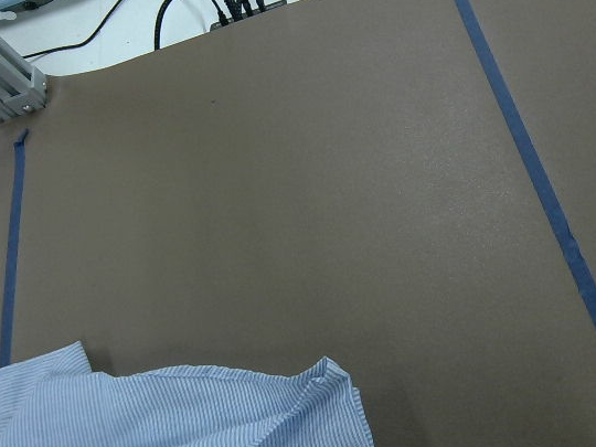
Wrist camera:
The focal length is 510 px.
What's the camera depth reading for the point at (570, 413)? (Unit: millimeters)
272mm
camera to the point at (361, 125) longer than camera to the point at (141, 71)? Return a boolean.
false
Am I right that the point at (221, 226) is closer to the camera than the point at (126, 123), or not? Return a boolean.
true
Distance of the point at (86, 236) from the lens? (Unit: millimeters)
405mm
Not the pixel distance, the real one: how far is the point at (141, 71) from the point at (98, 183)? (Unit: millimeters)
115mm
